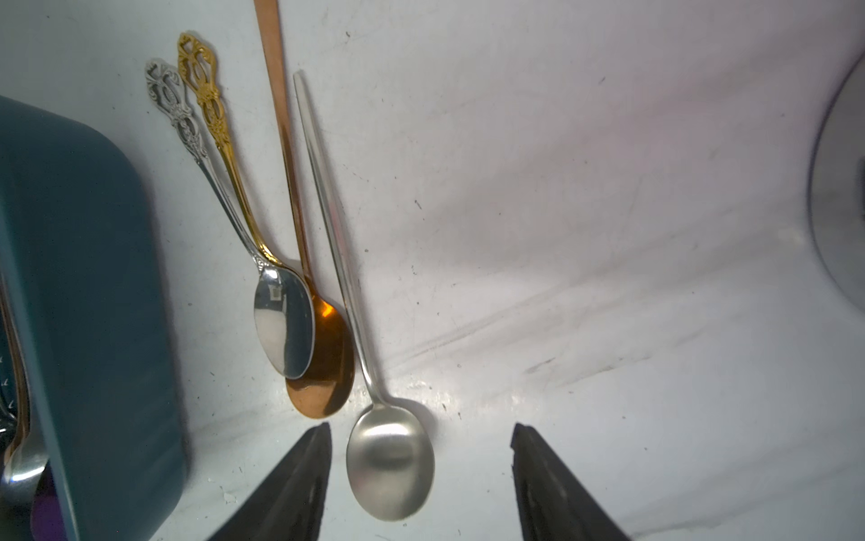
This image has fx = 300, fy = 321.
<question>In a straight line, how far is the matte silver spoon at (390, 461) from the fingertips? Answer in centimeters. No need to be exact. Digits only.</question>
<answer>8</answer>
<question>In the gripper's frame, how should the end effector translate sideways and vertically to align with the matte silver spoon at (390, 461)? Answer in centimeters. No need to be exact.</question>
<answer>2 to the left, 7 down</answer>
